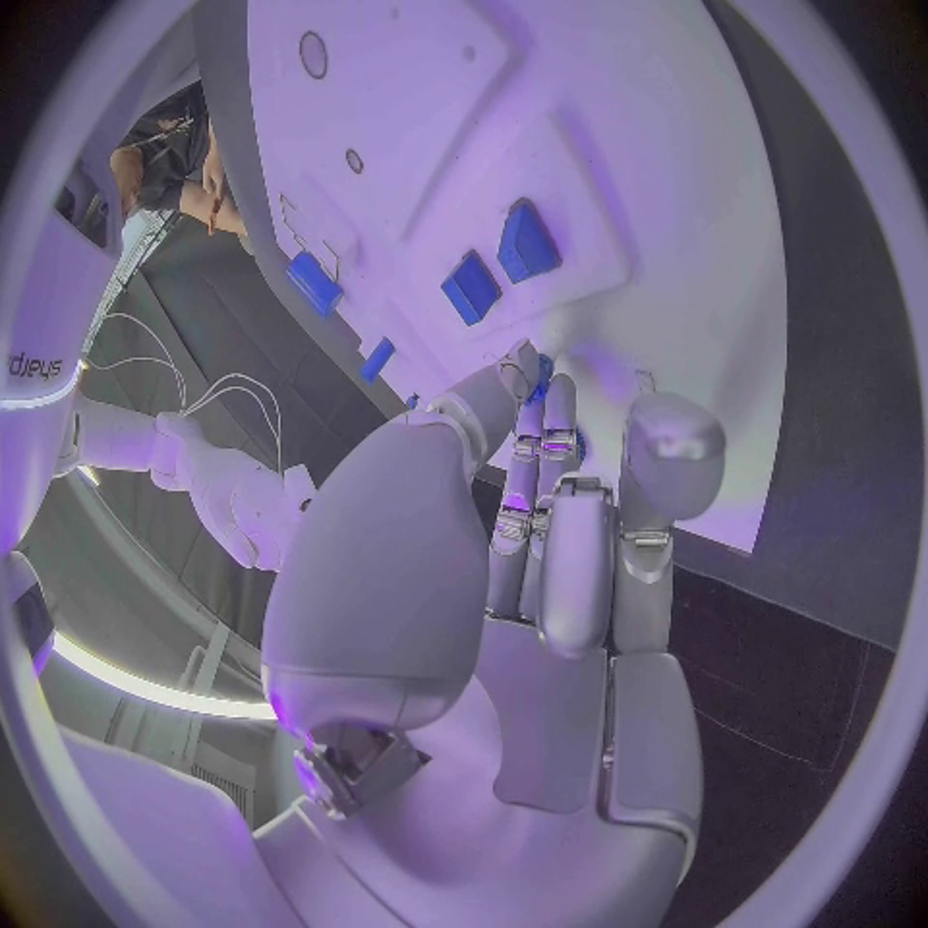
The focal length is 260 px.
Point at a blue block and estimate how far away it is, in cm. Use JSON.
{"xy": [472, 289], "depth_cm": 10.8}
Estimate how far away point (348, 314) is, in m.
0.293
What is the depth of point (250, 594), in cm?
92.7
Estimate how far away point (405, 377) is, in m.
0.299
